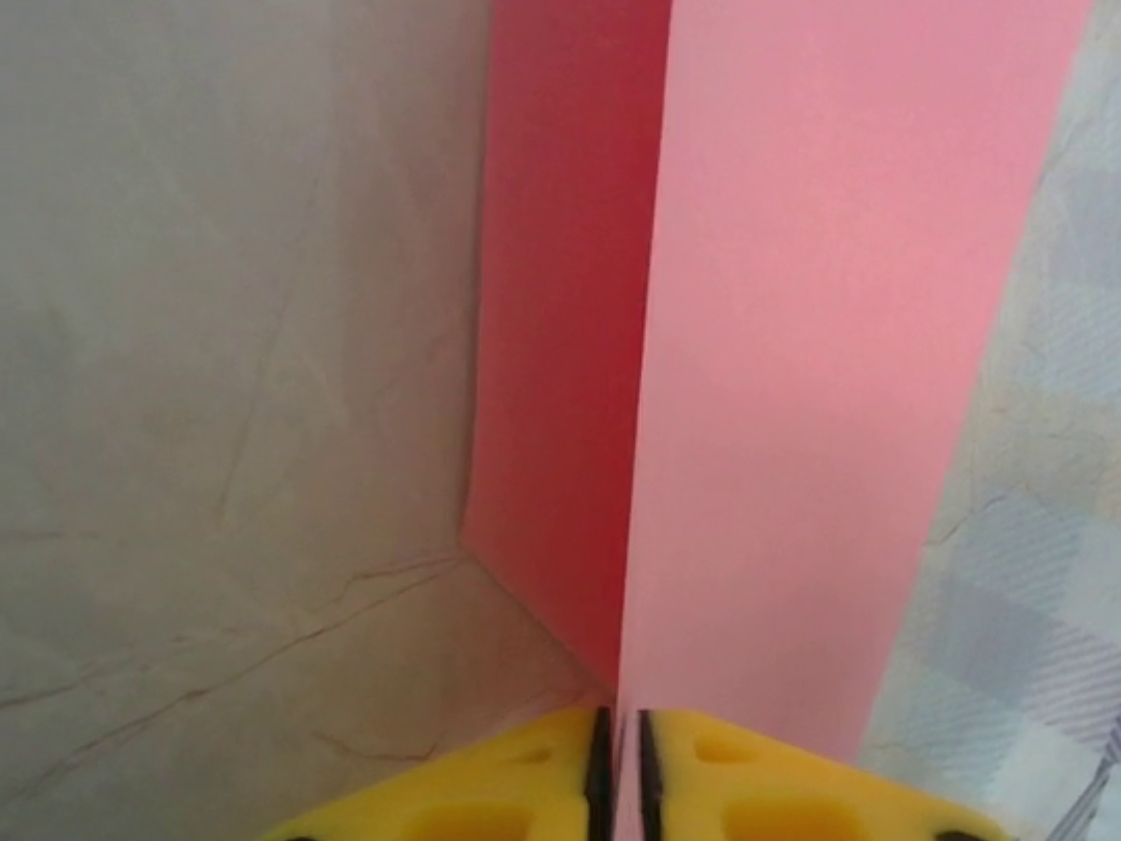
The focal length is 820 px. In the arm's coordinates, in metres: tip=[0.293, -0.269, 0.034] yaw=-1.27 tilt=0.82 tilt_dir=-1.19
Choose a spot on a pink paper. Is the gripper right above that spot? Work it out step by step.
Pink paper: at (862, 90)
Where the gripper would land: (531, 688)
Offset right in the image: about 0.056 m
Offset up in the image: about 0.069 m
Image right, in the arm's axes = (cos(yaw), sin(yaw)) = (cos(-1.27), sin(-1.27)) = (0.296, -0.955)
Image up, in the arm's axes = (-sin(yaw), cos(yaw)) = (0.955, 0.296)
Move = offset right * image right + offset up * image up = 0.056 * (0.296, -0.955) + 0.069 * (0.955, 0.296) = (0.082, -0.033) m
Target = tip + move = (0.293, -0.269) + (0.082, -0.033) = (0.375, -0.302) m
Distance to move = sqrt(0.082^2 + (-0.033)^2) = 0.088 m
Lined up (within 0.02 m)? 0.088 >= 0.02, so no
